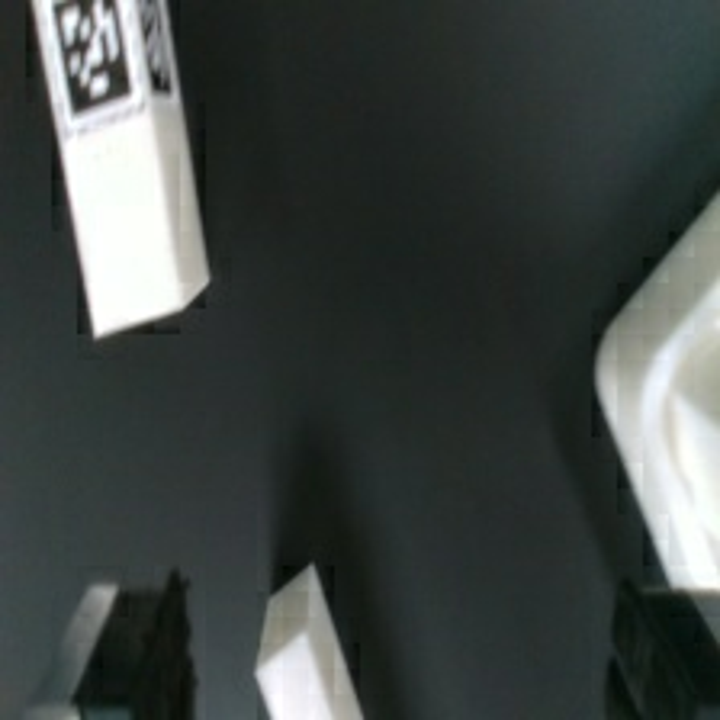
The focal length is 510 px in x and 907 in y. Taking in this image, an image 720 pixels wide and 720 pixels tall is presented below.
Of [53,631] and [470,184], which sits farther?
[53,631]

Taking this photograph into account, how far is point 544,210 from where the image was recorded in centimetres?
19.7

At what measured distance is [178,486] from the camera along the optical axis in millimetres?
209

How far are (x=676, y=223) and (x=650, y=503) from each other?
0.062 metres

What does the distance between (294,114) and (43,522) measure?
14.1 centimetres

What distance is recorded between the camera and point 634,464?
0.188m

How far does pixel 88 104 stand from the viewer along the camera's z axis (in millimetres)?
161

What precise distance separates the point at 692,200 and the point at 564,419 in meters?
0.067

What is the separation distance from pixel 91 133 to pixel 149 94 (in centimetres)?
2.0

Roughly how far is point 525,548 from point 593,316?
0.060 metres

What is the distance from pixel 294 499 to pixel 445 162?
0.321 feet

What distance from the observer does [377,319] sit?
20.1cm

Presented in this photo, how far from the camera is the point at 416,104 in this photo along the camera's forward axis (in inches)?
7.53

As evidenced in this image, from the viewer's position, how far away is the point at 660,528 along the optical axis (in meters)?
0.194

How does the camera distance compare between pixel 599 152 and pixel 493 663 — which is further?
pixel 493 663

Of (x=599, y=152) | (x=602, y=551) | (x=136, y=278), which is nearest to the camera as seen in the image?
(x=136, y=278)

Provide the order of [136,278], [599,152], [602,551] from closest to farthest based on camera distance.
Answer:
[136,278], [599,152], [602,551]

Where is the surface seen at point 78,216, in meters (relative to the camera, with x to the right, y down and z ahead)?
(-0.092, -0.025, 0.164)

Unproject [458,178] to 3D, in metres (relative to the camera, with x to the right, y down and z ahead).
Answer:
(0.036, -0.038, 0.195)

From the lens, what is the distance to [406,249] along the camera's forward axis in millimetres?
198

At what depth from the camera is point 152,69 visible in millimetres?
166

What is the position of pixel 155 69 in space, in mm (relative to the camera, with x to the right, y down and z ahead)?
(-70, -53, 169)
